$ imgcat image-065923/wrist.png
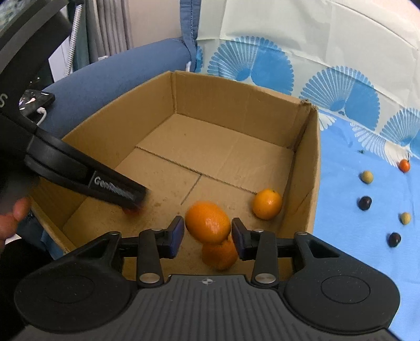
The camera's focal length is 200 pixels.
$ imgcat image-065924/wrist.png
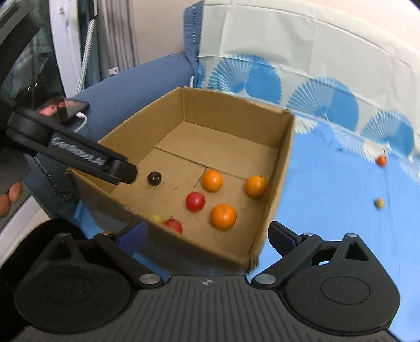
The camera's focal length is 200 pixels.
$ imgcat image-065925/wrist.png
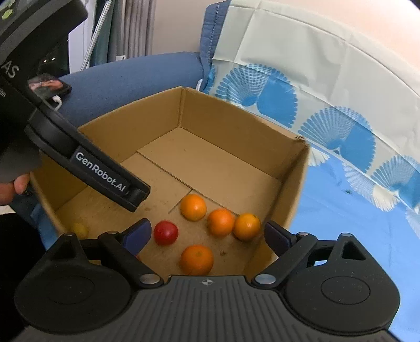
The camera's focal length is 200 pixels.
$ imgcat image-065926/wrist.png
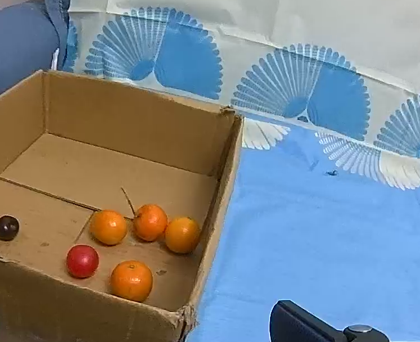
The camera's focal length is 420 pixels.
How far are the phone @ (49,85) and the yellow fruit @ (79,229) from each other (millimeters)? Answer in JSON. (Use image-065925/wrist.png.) {"estimate_mm": 257}
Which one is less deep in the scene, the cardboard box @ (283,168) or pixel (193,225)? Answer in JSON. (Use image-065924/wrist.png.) {"estimate": "cardboard box @ (283,168)"}
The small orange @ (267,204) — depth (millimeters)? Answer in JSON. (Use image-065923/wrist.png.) {"estimate_mm": 229}
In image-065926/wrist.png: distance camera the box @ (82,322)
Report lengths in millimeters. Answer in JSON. {"estimate_mm": 263}
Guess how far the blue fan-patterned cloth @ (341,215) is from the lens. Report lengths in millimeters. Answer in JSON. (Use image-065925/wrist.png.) {"estimate_mm": 360}
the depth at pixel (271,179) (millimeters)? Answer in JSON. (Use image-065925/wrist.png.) {"estimate_mm": 373}
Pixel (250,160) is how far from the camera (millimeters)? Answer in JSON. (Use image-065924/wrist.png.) {"estimate_mm": 414}
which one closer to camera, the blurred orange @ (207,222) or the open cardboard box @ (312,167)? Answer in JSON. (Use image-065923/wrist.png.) {"estimate": "blurred orange"}
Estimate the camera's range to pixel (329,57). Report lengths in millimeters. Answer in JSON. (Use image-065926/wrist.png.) {"estimate_mm": 760}
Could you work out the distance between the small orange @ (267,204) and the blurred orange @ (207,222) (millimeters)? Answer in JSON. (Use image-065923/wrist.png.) {"estimate_mm": 124}
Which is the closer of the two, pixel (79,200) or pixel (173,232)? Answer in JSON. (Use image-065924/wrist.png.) {"estimate": "pixel (173,232)"}
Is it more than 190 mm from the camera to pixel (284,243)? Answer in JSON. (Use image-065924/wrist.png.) {"estimate": false}
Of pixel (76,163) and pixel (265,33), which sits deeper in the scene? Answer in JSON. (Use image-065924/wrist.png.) {"estimate": "pixel (265,33)"}
